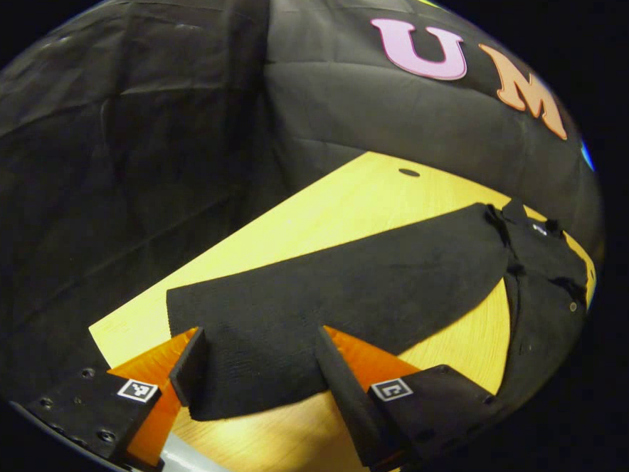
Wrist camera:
Pick the nearer of the surface at (102,216) and the surface at (249,370).
The surface at (249,370).

i need the depth for the surface at (111,217)
No need to be exact.
11 inches.

From the camera, how far is the surface at (119,274)? No need to be exact.
13 inches.

How far back from the lens is the surface at (75,198)? No need to be exact.
8 inches.

Identify the one closer to the camera: the surface at (415,370) or the surface at (275,256).
The surface at (415,370).

Estimate the true distance between the surface at (415,370) and the surface at (249,370). No need to be exact.
4 inches.

Work out how far the surface at (102,216) is from the surface at (275,256). No need to be exact.
14 inches.

